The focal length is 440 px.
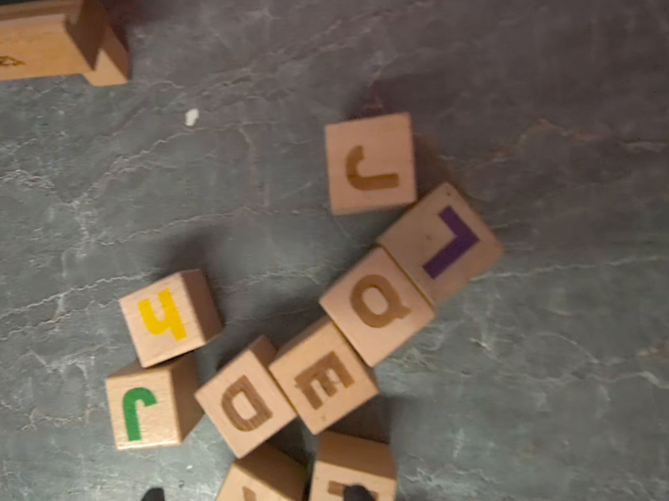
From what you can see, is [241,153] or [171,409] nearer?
[171,409]

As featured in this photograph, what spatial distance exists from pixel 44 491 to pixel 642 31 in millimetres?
320

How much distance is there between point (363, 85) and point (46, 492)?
237 millimetres

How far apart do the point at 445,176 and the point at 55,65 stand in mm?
155

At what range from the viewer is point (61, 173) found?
194 millimetres

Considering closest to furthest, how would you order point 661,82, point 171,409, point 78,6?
point 78,6 → point 171,409 → point 661,82

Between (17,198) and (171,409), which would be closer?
(171,409)

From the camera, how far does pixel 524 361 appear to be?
19.1 centimetres

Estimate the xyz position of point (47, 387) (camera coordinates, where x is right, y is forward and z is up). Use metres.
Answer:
(-0.144, 0.194, -0.064)

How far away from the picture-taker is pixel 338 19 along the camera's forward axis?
0.628 feet

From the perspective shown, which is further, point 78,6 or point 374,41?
point 374,41

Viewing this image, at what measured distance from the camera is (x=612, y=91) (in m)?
0.190

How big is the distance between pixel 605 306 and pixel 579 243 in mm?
24

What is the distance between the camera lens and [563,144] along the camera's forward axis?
0.191 meters

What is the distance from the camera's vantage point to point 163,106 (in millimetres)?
193

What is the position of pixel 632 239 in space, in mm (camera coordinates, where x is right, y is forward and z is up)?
(109, 191, 3)

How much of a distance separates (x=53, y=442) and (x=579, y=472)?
0.770 feet

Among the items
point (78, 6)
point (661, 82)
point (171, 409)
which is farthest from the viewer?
point (661, 82)

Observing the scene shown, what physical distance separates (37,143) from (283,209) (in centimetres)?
12.7

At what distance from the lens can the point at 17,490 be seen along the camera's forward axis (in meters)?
0.194

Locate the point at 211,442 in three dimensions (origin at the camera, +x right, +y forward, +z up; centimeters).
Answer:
(-5.7, 19.3, -8.3)

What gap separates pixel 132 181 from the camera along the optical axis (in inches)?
7.60

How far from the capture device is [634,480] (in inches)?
7.51
